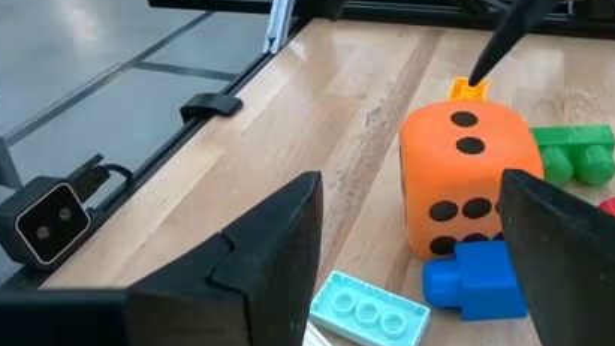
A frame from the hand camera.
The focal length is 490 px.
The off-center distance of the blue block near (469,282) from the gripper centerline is 4.8cm right.
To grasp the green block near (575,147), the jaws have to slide right.
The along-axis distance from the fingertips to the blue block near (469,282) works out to 11.9cm.
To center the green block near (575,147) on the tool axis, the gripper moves 14.5cm right and 9.8cm down.
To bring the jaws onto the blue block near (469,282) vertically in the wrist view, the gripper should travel 12.9cm down.
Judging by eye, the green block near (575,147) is 35.4cm from the camera.
